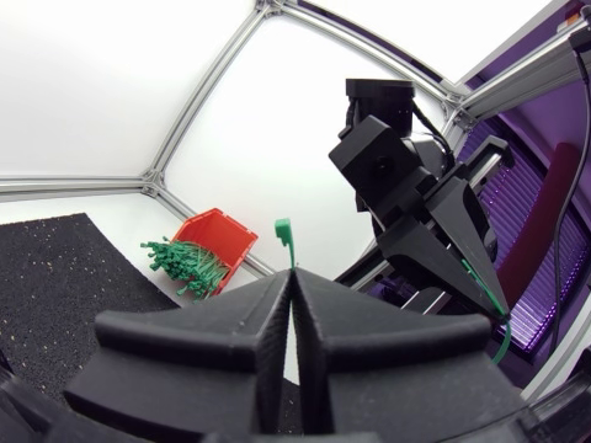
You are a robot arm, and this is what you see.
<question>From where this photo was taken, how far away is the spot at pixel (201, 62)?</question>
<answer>0.718 m.</answer>
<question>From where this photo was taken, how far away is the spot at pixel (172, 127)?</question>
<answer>0.804 m.</answer>
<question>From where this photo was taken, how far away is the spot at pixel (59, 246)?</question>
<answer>0.359 m.</answer>
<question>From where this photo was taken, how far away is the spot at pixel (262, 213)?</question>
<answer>0.839 m.</answer>
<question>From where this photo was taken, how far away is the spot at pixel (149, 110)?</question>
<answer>0.662 m.</answer>
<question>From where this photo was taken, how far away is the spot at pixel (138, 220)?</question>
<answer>0.652 m.</answer>
